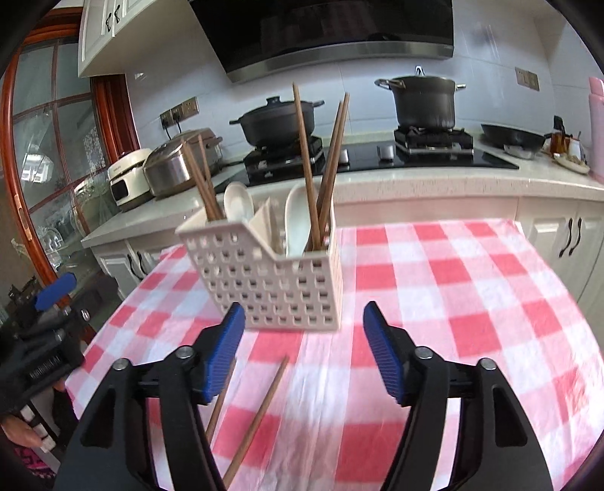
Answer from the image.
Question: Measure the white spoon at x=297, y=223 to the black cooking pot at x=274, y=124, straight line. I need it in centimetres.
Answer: ~45.9 centimeters

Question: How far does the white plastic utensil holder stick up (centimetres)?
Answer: ~14.5 centimeters

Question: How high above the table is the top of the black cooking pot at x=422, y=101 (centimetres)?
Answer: ~30.4 centimeters

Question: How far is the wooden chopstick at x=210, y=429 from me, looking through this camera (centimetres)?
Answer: ~16.2 centimeters

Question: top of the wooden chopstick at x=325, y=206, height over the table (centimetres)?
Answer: ~19.7 centimeters

